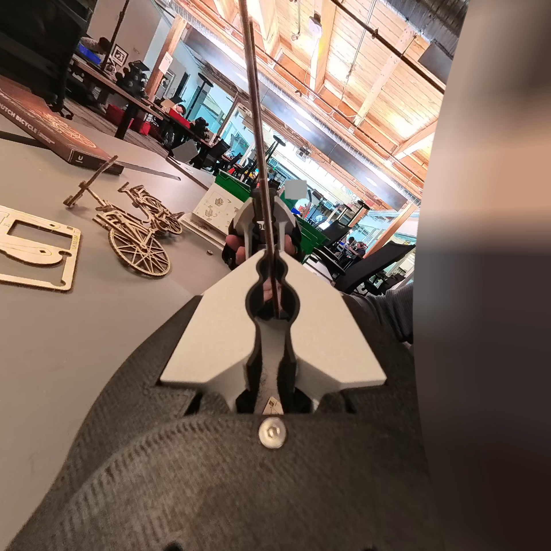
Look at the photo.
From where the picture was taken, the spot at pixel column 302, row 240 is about 65 centimetres away.
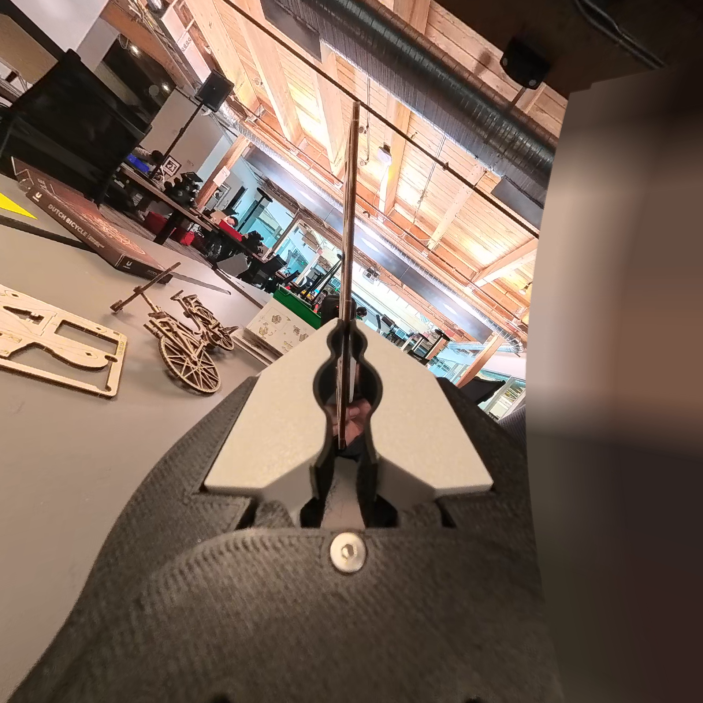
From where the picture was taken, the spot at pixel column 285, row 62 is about 462 centimetres away.
